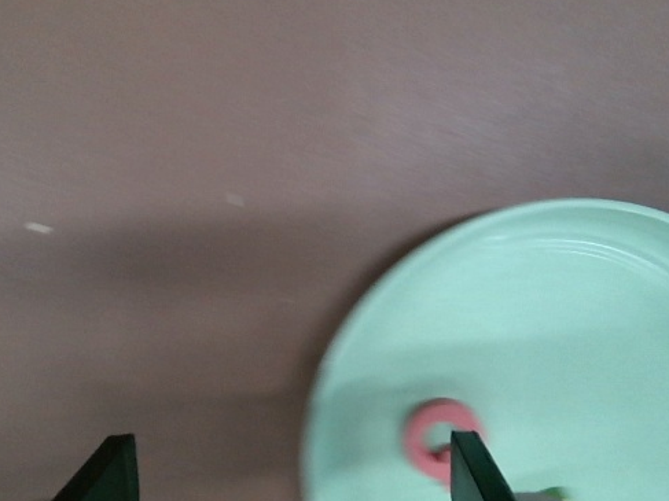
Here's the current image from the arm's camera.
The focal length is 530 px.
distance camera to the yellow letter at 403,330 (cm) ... not in view
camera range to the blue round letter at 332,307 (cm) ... can't see any blue round letter
